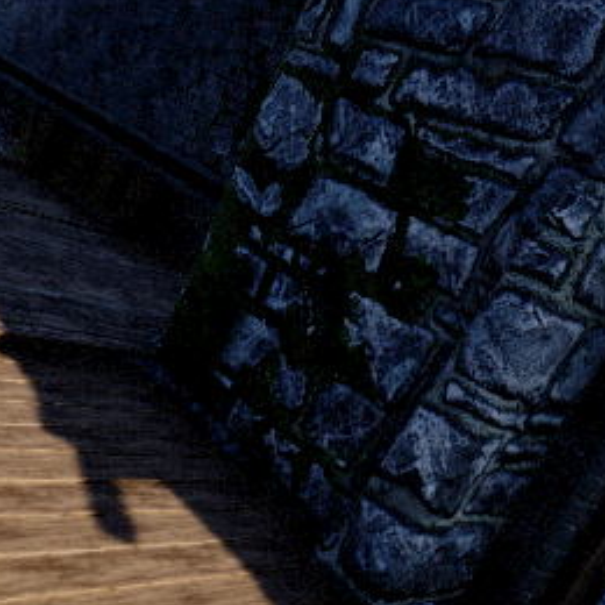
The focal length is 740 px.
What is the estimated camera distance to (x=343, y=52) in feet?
19.7

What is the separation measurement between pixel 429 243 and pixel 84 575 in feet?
9.91

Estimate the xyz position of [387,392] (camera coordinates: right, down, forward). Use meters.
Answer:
(0.56, 0.62, 5.16)

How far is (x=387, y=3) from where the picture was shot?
576 centimetres

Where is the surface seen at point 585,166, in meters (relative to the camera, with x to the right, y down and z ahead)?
(1.62, -0.78, 4.49)

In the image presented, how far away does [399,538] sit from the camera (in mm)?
4656

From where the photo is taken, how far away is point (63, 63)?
1267 cm

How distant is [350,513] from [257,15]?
23.4 ft

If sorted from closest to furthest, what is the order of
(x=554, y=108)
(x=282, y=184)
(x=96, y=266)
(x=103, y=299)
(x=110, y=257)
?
(x=554, y=108) < (x=282, y=184) < (x=103, y=299) < (x=96, y=266) < (x=110, y=257)

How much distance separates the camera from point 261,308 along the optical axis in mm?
6141

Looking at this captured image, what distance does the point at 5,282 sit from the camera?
697cm

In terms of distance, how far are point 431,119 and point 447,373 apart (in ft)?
6.00

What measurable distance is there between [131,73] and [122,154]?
1.25 metres

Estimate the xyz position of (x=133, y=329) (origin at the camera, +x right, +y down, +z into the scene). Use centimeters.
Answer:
(-173, 28, 738)

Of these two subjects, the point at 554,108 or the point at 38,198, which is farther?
the point at 38,198

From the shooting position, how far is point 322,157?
5.96m

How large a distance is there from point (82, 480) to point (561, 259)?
318 centimetres

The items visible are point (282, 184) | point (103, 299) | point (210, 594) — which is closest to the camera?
point (210, 594)

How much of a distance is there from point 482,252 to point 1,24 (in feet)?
42.1

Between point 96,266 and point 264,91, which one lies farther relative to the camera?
point 264,91

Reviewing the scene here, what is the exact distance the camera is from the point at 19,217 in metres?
9.39

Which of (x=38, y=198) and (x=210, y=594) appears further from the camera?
(x=38, y=198)

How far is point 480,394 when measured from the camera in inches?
175
